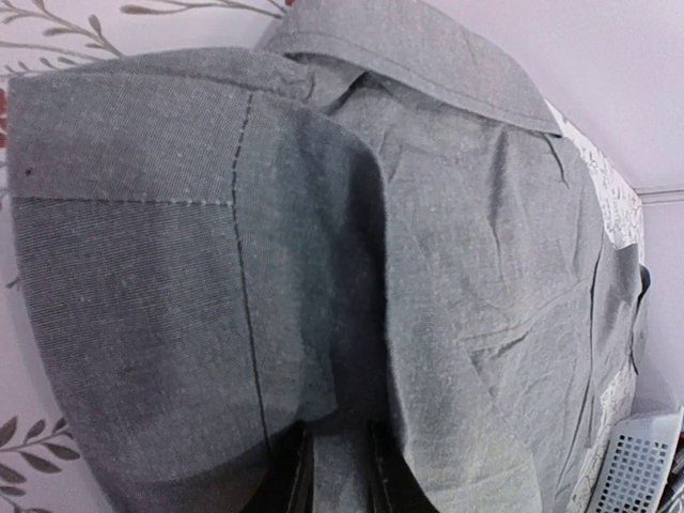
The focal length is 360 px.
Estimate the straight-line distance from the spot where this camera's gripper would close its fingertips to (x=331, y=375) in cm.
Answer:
1.8

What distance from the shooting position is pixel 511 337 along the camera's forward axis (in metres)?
0.133

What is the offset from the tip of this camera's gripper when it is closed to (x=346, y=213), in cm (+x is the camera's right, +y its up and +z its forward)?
(0.2, 6.2, 0.1)

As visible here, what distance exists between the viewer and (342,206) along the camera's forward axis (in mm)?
94

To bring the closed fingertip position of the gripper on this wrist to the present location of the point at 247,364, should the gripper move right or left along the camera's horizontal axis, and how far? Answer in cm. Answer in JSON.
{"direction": "left", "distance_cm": 2.2}

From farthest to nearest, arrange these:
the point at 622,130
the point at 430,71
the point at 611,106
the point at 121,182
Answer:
the point at 622,130, the point at 611,106, the point at 430,71, the point at 121,182

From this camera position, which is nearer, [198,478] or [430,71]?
[198,478]

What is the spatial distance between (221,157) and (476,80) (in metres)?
0.110

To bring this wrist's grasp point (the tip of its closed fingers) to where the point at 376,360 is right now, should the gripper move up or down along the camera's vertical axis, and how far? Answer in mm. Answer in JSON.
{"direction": "up", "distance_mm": 22}

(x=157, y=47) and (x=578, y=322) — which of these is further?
(x=578, y=322)

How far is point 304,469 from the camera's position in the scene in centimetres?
6.9

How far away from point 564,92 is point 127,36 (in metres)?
0.292

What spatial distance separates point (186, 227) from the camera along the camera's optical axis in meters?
0.072

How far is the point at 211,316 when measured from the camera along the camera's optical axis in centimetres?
7.5

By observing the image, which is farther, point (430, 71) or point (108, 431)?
point (430, 71)

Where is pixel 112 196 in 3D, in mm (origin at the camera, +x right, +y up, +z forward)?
(-45, 11, 62)

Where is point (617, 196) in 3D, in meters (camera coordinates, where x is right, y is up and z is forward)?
(0.340, 0.068, 0.352)

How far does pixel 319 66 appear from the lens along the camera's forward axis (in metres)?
0.090

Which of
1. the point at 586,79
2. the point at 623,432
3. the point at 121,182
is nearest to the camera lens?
the point at 121,182

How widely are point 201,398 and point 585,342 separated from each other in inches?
11.28

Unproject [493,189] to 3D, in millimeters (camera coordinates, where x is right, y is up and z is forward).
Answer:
(63, 25, 138)

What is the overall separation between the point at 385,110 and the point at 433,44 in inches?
1.55

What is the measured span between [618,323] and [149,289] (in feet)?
1.317

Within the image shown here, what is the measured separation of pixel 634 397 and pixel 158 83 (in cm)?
85.2

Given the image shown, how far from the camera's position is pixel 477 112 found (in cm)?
12.9

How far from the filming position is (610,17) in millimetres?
136

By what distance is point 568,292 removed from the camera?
20.2 cm
